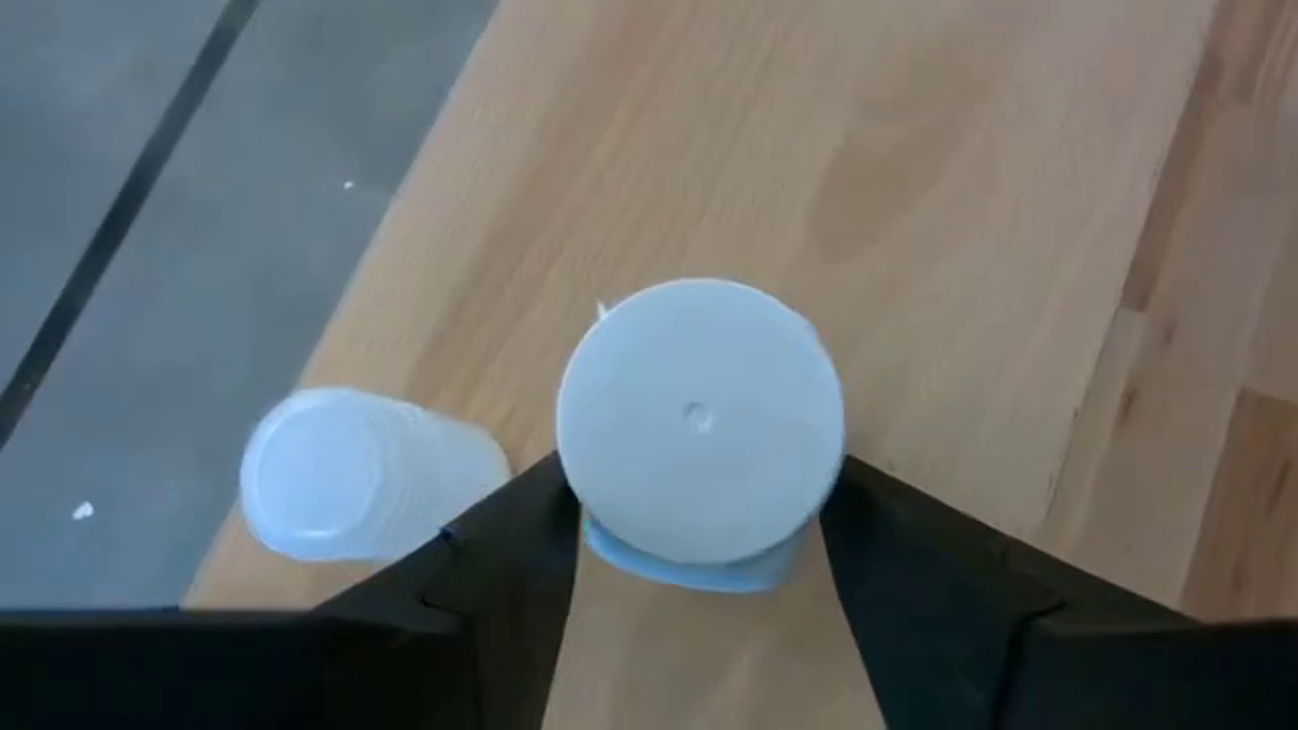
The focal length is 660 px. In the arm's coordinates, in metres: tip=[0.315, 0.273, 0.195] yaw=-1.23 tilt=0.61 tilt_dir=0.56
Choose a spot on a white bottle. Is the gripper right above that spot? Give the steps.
White bottle: pixel (700, 418)
Where the gripper would land: (713, 484)
Gap right in the image ≈ 0.000 m
Gap up in the image ≈ 0.007 m
Image right, in the arm's axes = (cos(yaw), sin(yaw)) = (cos(-1.23), sin(-1.23)) = (0.334, -0.942)
Image up, in the arm's axes = (-sin(yaw), cos(yaw)) = (0.942, 0.334)
Move = gap right * image right + gap up * image up = 0.000 * (0.334, -0.942) + 0.007 * (0.942, 0.334) = (0.007, 0.002) m
Goal = tip + move = (0.315, 0.273) + (0.007, 0.002) = (0.322, 0.275) m
Length of the move = sqrt(0.007^2 + 0.002^2) = 0.007 m
Lined up (within 0.02 m)? 0.007 < 0.02, so yes
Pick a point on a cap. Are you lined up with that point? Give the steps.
Cap: pixel (812, 509)
Where the gripper would land: (713, 484)
Gap right in the image ≈ 0.014 m
Gap up in the image ≈ -0.005 m
Image right, in the arm's axes = (cos(yaw), sin(yaw)) = (cos(-1.23), sin(-1.23)) = (0.334, -0.942)
Image up, in the arm's axes = (-sin(yaw), cos(yaw)) = (0.942, 0.334)
Move = gap right * image right + gap up * image up = 0.014 * (0.334, -0.942) + (-0.005) * (0.942, 0.334) = (0.000, -0.015) m
Goal = tip + move = (0.315, 0.273) + (0.000, -0.015) = (0.315, 0.258) m
Length of the move = sqrt(0.000^2 + (-0.015)^2) = 0.015 m
Lined up (within 0.02 m)? 0.015 < 0.02, so yes
